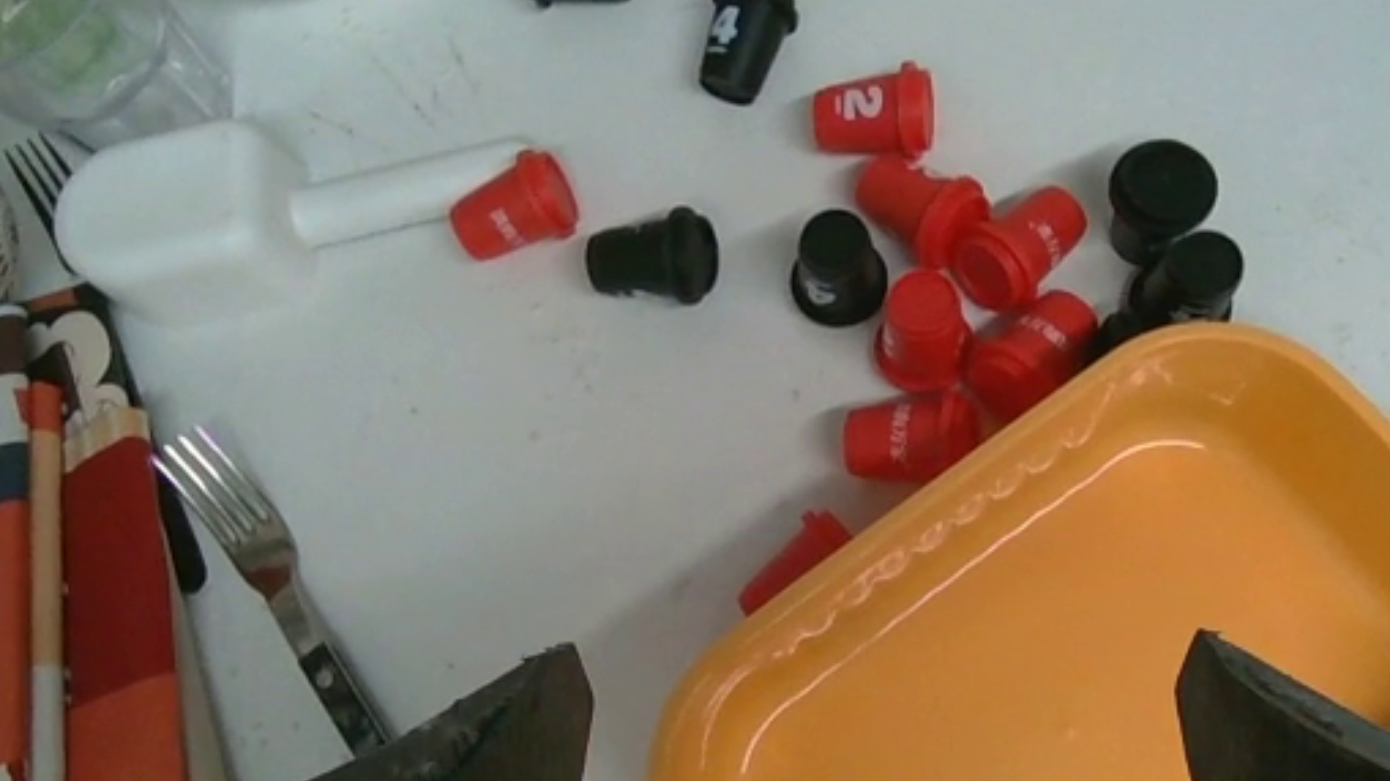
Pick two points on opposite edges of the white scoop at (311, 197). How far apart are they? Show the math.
True size ≈ 17.6 cm
Edges: (64, 256), (521, 148)
Size in pixels = sqrt((521 - 64)^2 + (256 - 148)^2) = 470 px
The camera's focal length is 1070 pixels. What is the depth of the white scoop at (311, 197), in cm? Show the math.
Distance from the camera = focal length * true size / size in pixels = 1070 * 17.6 / 470 = 40.1 cm
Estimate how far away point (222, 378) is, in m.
0.429
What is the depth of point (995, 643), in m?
0.364
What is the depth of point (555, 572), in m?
0.394
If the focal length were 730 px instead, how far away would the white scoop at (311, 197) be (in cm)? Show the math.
Distance from the camera = focal length * true size / size in pixels = 730 * 17.6 / 470 = 27.3 cm
